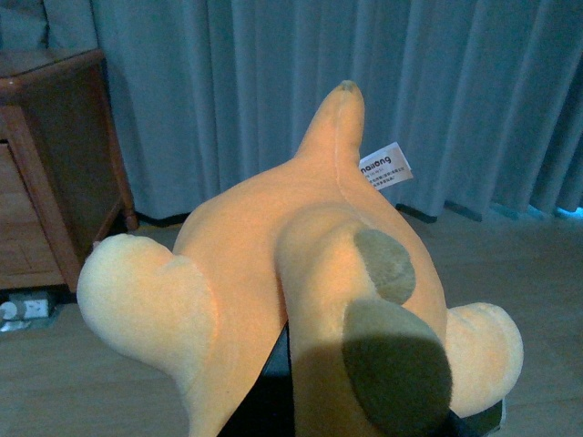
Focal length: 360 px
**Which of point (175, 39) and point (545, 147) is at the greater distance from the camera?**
Looking at point (175, 39) and point (545, 147), the one further back is point (545, 147).

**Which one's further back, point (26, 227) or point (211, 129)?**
Of the pair point (26, 227) and point (211, 129), the one farther out is point (211, 129).

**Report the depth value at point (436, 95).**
In this image, the depth of point (436, 95) is roughly 96.3cm.

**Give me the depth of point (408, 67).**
Point (408, 67) lies at roughly 87.8cm from the camera.

